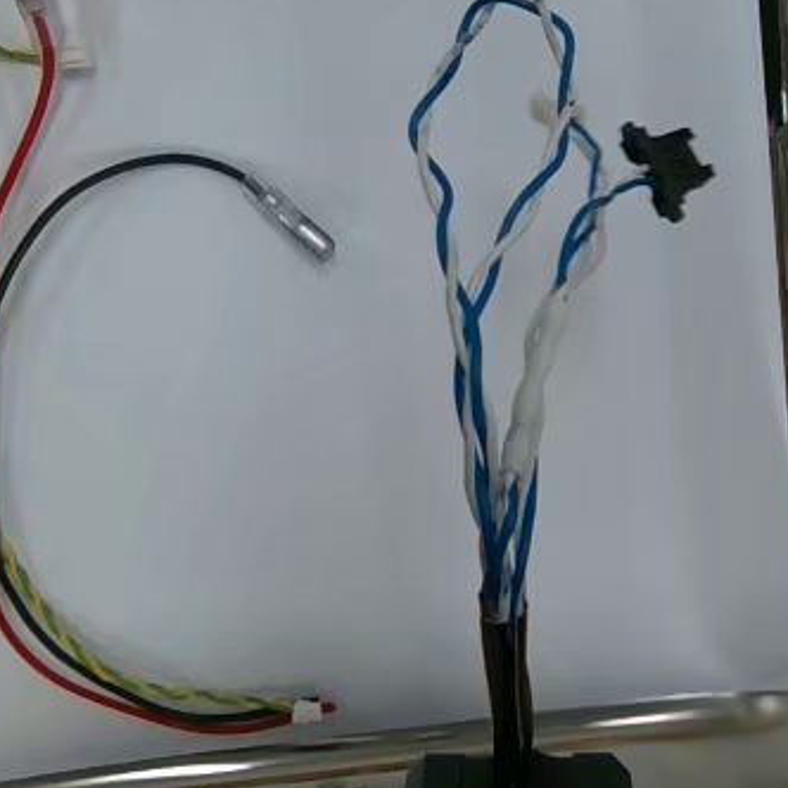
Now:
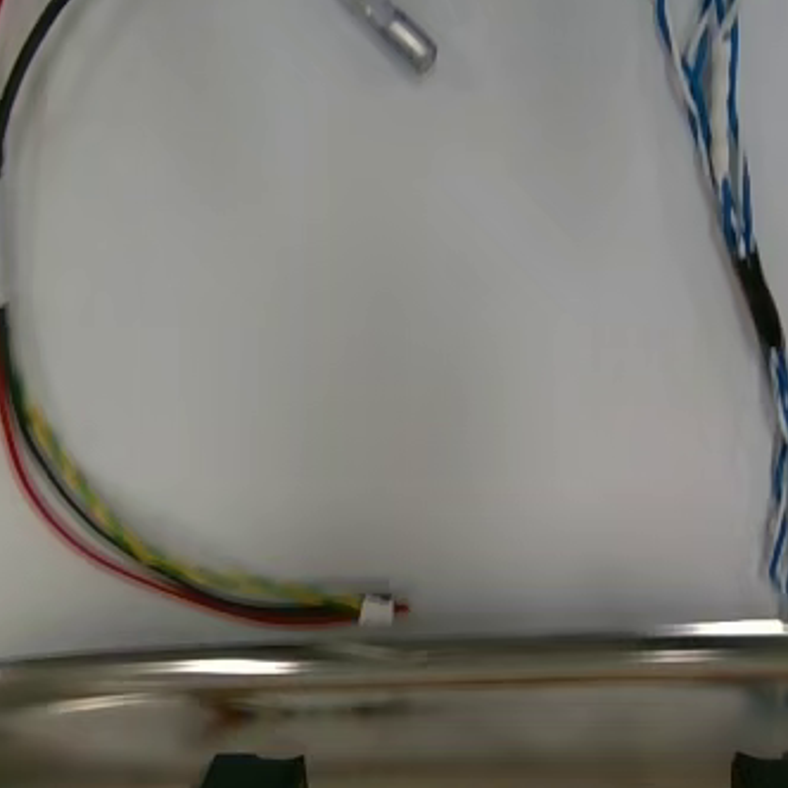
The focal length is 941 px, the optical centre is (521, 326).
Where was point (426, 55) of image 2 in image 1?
[326, 248]
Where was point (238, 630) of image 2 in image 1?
[187, 738]
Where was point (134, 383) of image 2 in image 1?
[96, 522]
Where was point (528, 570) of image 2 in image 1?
[435, 664]
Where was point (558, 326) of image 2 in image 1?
[445, 453]
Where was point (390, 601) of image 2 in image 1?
[318, 703]
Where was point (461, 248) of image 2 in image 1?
[363, 395]
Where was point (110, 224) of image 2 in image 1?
[78, 391]
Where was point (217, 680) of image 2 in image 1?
[167, 787]
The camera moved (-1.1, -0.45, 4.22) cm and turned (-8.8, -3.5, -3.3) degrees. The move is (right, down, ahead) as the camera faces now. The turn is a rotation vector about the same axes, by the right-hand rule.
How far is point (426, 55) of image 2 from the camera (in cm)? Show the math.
Same point in image 1: (326, 248)
Lens distortion: small
With the camera's turn undone = (326, 248) rotated by (8.8, 3.5, 3.3) degrees = (390, 91)
Shift in x = 390 − 426 = -36 px
Pixels from centre = 390 − 521 = -131 px
Depth = (focal length × move right − pixels from centre × move ahead) ÷ shift = (941 × (-1.1) − (-131) × 4.22) ÷ (-36) = (-1035.1 − (-552.82)) ÷ (-36) = -482.28 ÷ (-36) = 13.4 cm
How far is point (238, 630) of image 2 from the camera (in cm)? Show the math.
Same point in image 1: (187, 738)
Lens distortion: small
With the camera's turn undone = (187, 738) rotated by (8.8, 3.5, 3.3) degrees = (248, 553)
Shift in y = 553 − 630 = -77 px
Pixels from centre = 553 − 326 = 227 px
Depth = (focal length × move down − pixels from centre × move ahead) ÷ shift = (941 × (-0.45) − 227 × 4.22) ÷ (-77) = (-423.45 − 957.94) ÷ (-77) = -1381.39 ÷ (-77) = 17.9 cm
